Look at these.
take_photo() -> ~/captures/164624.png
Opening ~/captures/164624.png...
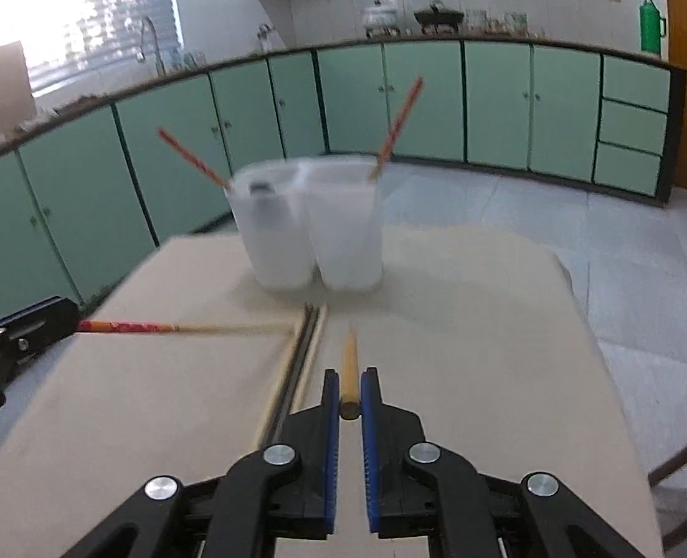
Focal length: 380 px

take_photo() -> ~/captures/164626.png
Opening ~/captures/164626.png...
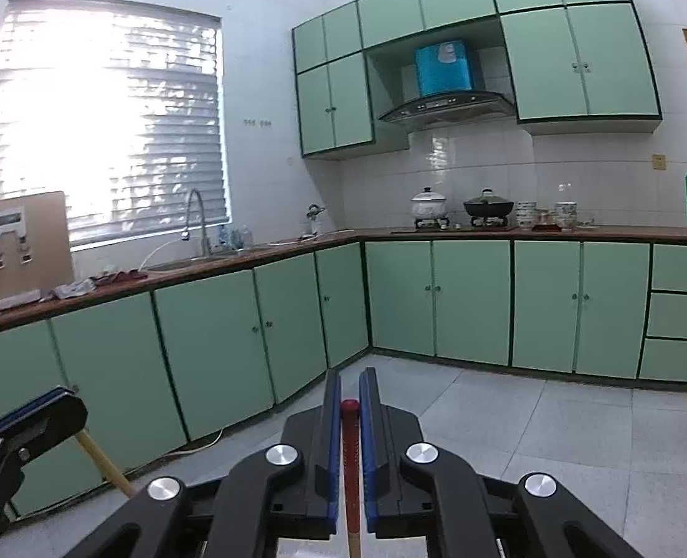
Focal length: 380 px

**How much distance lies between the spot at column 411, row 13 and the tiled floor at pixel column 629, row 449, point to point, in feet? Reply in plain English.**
Just about 8.2 feet.

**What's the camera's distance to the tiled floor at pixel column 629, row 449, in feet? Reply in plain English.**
It's roughly 3.5 feet from the lens.

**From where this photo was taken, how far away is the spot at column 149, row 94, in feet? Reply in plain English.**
Somewhere near 5.6 feet.

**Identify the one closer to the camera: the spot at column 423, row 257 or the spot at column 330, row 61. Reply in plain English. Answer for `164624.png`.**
That would be the spot at column 423, row 257.

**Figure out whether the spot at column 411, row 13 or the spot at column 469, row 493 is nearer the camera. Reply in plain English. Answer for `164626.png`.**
The spot at column 469, row 493 is closer.

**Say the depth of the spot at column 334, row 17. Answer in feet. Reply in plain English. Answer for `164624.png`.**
7.7 feet or so.

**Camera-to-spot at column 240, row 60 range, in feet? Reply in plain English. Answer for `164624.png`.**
The depth is 5.3 feet.

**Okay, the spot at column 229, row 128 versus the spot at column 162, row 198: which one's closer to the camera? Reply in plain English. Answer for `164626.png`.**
The spot at column 162, row 198 is the nearer one.

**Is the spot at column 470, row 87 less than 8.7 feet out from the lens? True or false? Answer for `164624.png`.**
True

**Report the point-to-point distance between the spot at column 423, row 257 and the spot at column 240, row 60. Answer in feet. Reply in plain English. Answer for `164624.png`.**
The distance is about 5.6 feet.

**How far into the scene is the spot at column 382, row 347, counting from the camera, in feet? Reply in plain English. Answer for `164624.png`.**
The depth is 1.0 feet.

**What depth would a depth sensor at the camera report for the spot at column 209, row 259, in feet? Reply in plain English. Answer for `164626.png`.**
Somewhere near 5.8 feet.

